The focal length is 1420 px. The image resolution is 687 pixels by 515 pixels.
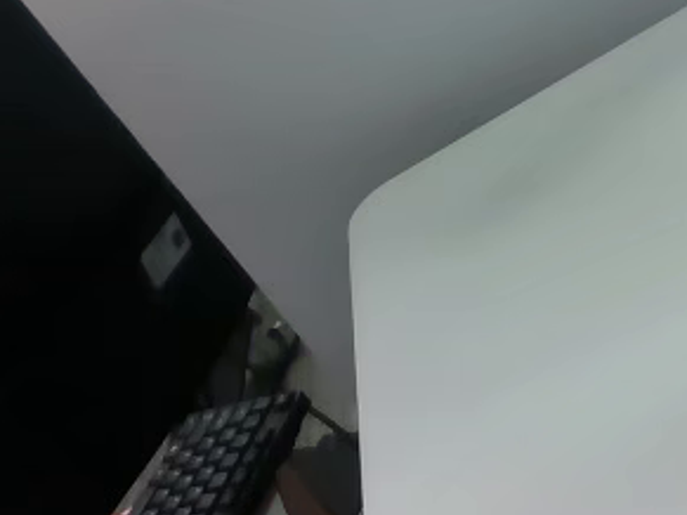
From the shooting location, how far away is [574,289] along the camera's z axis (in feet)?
2.070

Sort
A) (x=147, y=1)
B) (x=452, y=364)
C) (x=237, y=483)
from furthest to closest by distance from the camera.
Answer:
1. (x=237, y=483)
2. (x=147, y=1)
3. (x=452, y=364)

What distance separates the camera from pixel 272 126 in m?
0.899

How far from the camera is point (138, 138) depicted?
2.991 feet

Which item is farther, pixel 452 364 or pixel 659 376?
pixel 452 364

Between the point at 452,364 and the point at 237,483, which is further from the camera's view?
the point at 237,483

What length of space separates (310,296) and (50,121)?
0.661 feet

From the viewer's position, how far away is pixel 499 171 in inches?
29.69

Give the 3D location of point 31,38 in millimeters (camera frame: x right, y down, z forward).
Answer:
(-191, -135, 905)

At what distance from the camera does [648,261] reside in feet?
2.013

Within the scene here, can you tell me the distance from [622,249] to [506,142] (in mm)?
158

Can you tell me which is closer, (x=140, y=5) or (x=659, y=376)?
(x=659, y=376)

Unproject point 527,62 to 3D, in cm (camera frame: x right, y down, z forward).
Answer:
(11.3, -12.0, 86.8)

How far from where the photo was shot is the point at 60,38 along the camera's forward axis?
2.865 ft

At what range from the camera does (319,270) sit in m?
0.957

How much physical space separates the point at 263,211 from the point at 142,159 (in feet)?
0.331

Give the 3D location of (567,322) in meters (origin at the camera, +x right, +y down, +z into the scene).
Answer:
(0.097, 0.029, 0.616)

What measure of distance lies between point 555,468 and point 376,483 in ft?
0.311

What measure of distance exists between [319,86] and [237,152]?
0.232 feet

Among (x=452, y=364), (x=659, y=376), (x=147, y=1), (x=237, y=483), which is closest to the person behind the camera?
(x=659, y=376)

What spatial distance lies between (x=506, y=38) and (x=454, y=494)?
367 millimetres

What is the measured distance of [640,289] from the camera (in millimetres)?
600

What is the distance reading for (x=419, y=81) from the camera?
34.56 inches
